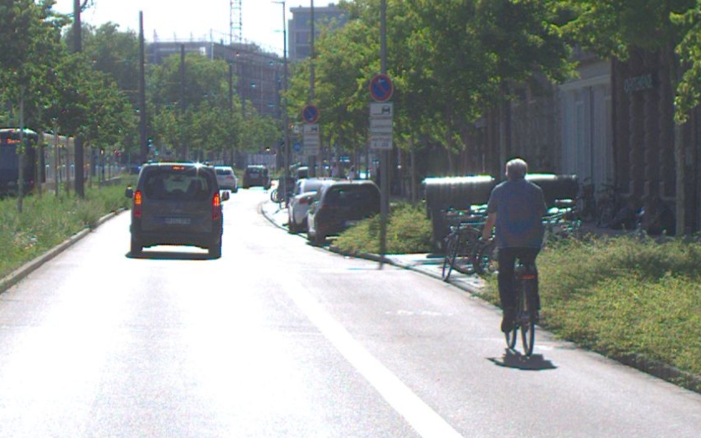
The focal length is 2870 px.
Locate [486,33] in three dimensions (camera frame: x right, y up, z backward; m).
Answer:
(2.69, 3.66, -57.19)

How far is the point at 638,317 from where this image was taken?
87.7ft

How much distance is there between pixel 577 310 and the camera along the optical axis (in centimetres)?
3024

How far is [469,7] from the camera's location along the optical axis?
57.5 meters

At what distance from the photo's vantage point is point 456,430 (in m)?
18.1

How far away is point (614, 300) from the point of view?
2914 centimetres

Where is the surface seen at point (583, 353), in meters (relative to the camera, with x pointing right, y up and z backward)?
(2.14, -1.23, -26.53)

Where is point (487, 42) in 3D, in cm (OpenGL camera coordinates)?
(272, 348, -5717)

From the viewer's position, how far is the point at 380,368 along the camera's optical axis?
23.7 metres

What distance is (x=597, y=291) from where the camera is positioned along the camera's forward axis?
3137cm

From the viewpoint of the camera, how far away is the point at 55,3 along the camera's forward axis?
185 feet

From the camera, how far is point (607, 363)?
25559mm
